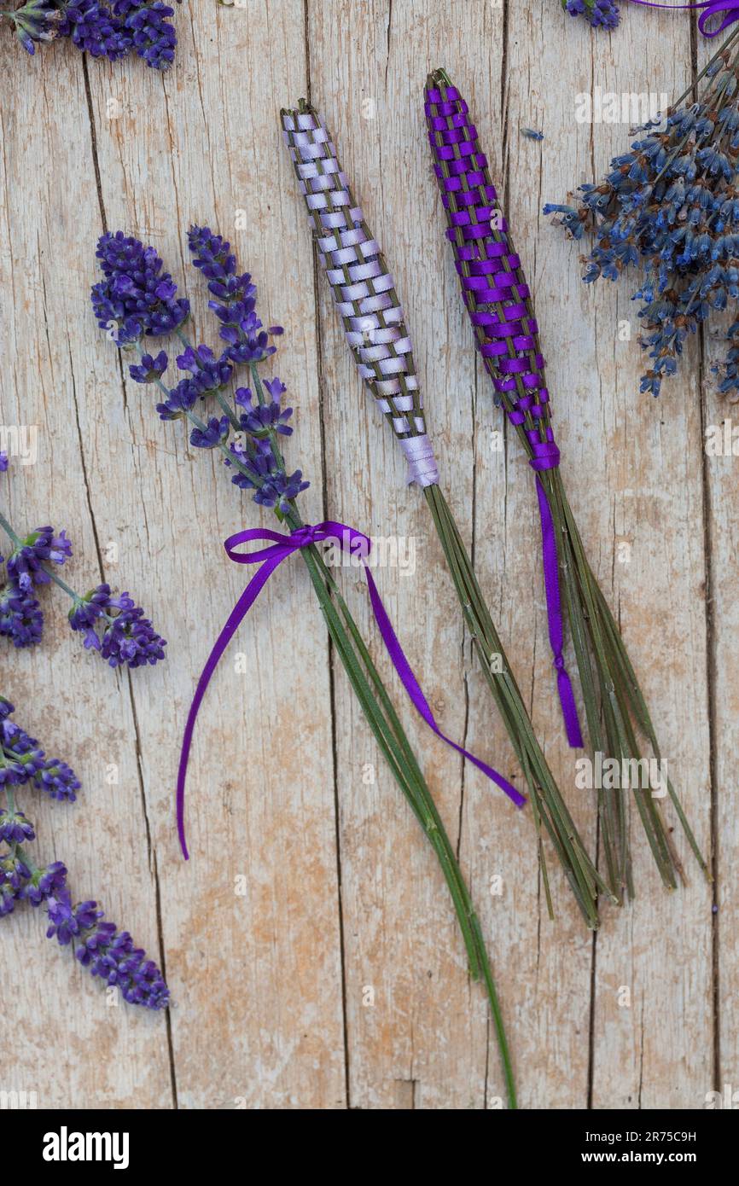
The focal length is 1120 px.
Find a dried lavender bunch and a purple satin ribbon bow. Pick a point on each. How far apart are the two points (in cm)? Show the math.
Dried lavender bunch: at (270, 487), depth ≈ 33.1 cm
Purple satin ribbon bow: at (250, 598), depth ≈ 34.1 cm
Offset across the image ≈ 3.3 cm
Depth offset = 34.1 - 33.1 = 1.0 cm
Straight-line distance = sqrt(offset across the image^2 + depth offset^2) = sqrt(3.3^2 + 1.0^2) = 3.4 cm
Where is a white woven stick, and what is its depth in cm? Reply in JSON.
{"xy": [361, 286], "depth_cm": 33.3}
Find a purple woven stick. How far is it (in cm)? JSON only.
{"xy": [501, 322], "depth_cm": 33.1}
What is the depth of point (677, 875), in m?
0.349
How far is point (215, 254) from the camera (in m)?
0.332
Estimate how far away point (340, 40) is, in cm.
34.2
